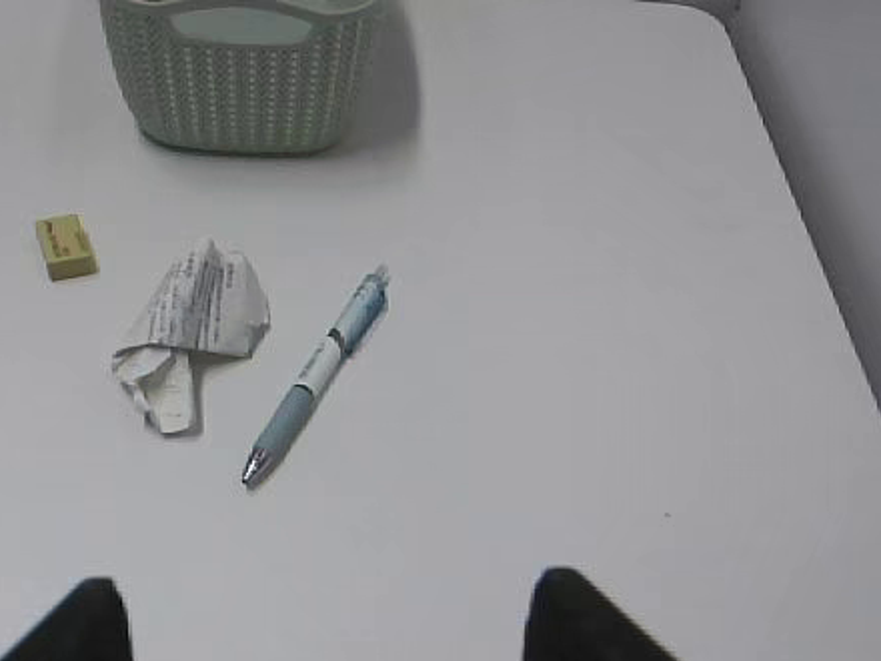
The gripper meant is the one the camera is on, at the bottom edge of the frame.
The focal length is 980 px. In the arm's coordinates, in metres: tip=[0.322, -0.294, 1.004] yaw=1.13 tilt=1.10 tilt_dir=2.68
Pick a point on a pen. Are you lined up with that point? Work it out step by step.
Pen: pixel (369, 301)
Where the gripper would land if lowered straight down: below the image
Gap right in the image ≈ 0.034 m
Gap up in the image ≈ 0.287 m
Image right, in the arm's axes = (cos(yaw), sin(yaw)) = (cos(1.13), sin(1.13)) = (0.427, 0.904)
Image up, in the arm's axes = (-sin(yaw), cos(yaw)) = (-0.904, 0.427)
Move = gap right * image right + gap up * image up = 0.034 * (0.427, 0.904) + 0.287 * (-0.904, 0.427) = (-0.245, 0.153) m
New position = tip + move = (0.322, -0.294) + (-0.245, 0.153) = (0.077, -0.141) m
Distance to move = sqrt((-0.245)^2 + 0.153^2) = 0.289 m
Lined up (within 0.02 m)? 0.289 >= 0.02, so no
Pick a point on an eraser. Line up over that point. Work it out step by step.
Eraser: pixel (67, 245)
Where the gripper would land if lowered straight down: below the image
Gap right in the image ≈ -0.111 m
Gap up in the image ≈ 0.315 m
Image right, in the arm's axes = (cos(yaw), sin(yaw)) = (cos(1.13), sin(1.13)) = (0.427, 0.904)
Image up, in the arm's axes = (-sin(yaw), cos(yaw)) = (-0.904, 0.427)
Move = gap right * image right + gap up * image up = -0.111 * (0.427, 0.904) + 0.315 * (-0.904, 0.427) = (-0.332, 0.034) m
New position = tip + move = (0.322, -0.294) + (-0.332, 0.034) = (-0.010, -0.260) m
Distance to move = sqrt((-0.332)^2 + 0.034^2) = 0.334 m
Lined up before the move (within 0.02 m)? 0.334 >= 0.02, so no
